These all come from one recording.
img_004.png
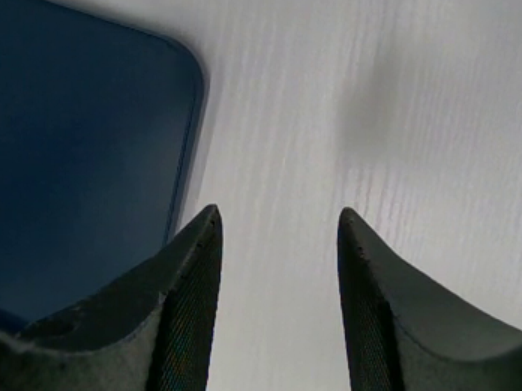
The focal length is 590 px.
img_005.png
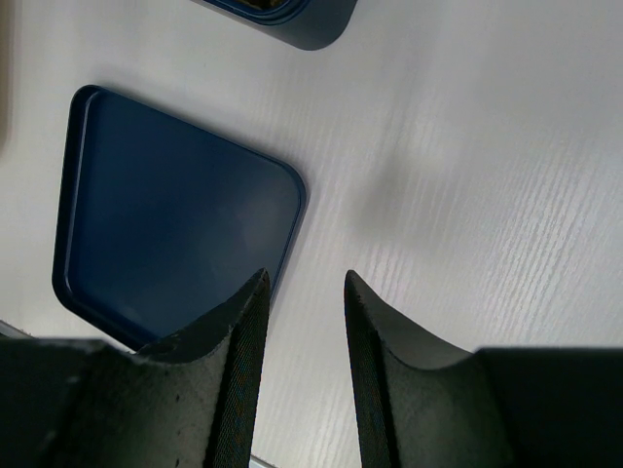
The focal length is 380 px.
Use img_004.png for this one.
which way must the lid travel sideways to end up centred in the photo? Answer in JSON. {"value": "right"}
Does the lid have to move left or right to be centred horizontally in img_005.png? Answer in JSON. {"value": "right"}
